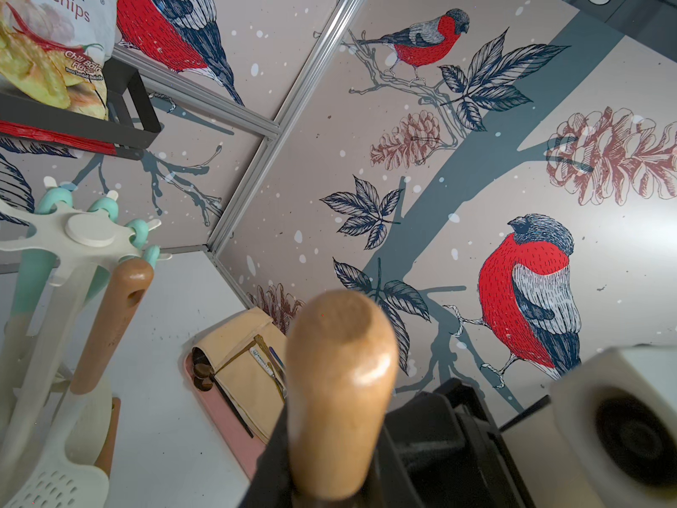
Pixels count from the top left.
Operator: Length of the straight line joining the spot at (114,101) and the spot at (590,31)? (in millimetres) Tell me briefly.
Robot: ~823 millimeters
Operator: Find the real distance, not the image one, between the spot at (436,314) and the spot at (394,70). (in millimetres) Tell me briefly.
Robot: 548 millimeters
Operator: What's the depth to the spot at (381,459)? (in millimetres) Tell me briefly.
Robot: Depth: 69 millimeters.
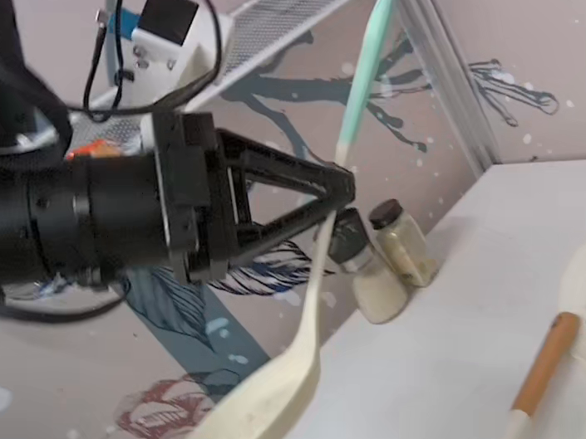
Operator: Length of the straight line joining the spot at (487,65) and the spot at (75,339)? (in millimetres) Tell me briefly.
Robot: ~637 millimeters
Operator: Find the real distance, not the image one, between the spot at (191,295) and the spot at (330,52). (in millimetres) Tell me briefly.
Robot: 358 millimeters
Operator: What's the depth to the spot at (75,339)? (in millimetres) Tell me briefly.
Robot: Depth: 673 millimeters.
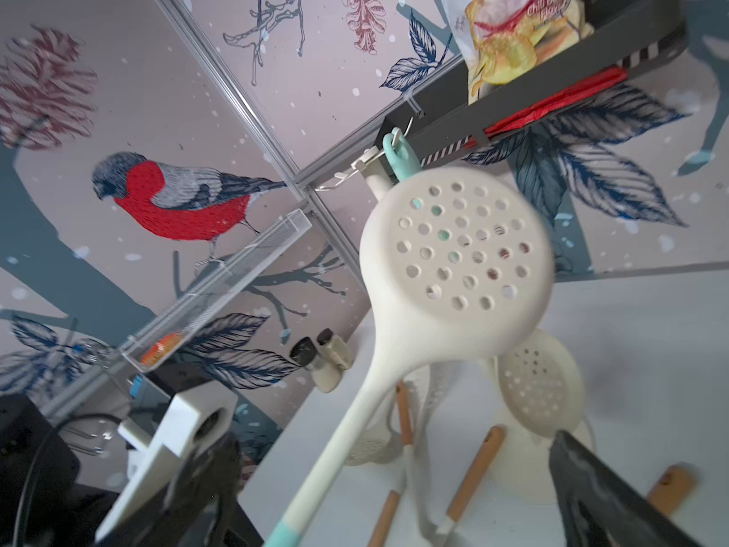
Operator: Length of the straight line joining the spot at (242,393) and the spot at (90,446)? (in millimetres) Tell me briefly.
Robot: ~268 millimeters
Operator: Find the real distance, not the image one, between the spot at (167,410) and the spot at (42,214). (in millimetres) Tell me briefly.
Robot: 665 millimeters
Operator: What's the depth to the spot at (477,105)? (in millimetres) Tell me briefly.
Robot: Depth: 355 millimeters.
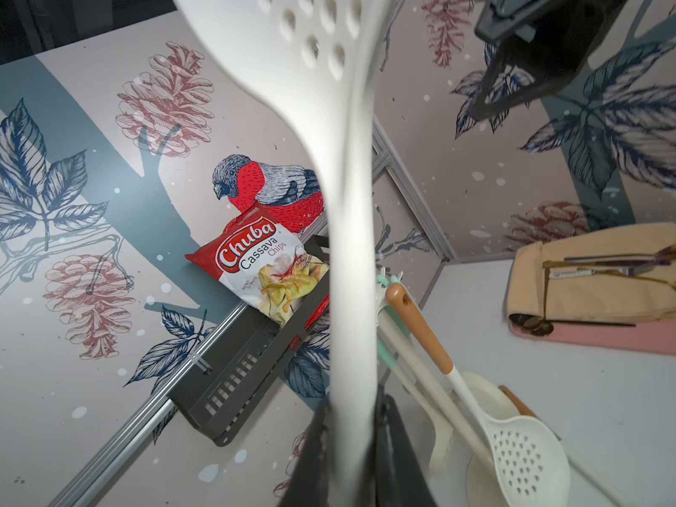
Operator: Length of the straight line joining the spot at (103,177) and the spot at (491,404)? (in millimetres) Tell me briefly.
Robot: ~747 millimeters
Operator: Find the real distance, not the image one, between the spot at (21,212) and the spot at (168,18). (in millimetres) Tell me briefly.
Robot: 448 millimeters
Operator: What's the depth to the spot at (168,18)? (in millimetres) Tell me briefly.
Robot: Depth: 607 millimeters.
